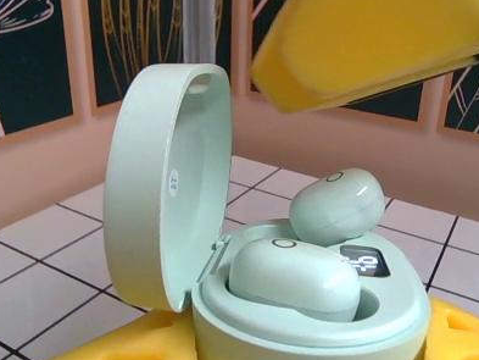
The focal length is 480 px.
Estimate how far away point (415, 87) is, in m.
0.753
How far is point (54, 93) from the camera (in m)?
0.649
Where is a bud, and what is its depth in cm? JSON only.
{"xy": [337, 206], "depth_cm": 10.6}
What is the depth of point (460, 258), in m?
0.610
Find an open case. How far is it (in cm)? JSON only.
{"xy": [310, 341], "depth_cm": 7.1}
